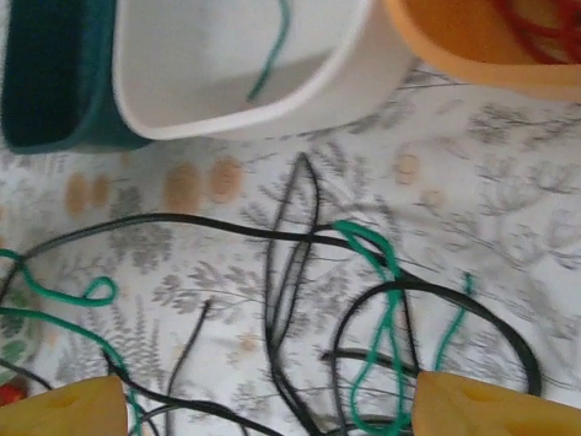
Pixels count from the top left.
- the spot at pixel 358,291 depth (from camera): 23.1cm
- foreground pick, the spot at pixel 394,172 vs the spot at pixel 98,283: The spot at pixel 394,172
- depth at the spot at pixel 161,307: 32.3cm
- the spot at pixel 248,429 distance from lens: 26.6cm
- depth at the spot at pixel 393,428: 21.1cm
